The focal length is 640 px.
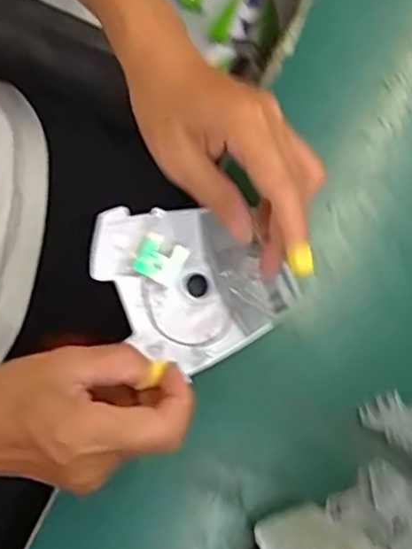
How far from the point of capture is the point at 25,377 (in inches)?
12.40

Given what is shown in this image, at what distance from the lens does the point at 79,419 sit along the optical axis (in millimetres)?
296

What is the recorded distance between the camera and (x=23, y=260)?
0.493m

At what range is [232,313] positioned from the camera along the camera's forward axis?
0.378 meters

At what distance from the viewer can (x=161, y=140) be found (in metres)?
0.343

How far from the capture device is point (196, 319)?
1.247 feet

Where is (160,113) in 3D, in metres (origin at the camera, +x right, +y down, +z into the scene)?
(-0.024, -0.085, 0.339)

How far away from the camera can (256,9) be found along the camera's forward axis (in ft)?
2.588

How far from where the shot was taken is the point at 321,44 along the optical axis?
686 mm

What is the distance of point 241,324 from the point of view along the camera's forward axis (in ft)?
1.229

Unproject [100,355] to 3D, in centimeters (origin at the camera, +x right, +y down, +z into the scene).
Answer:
(-5.5, 4.3, 32.9)
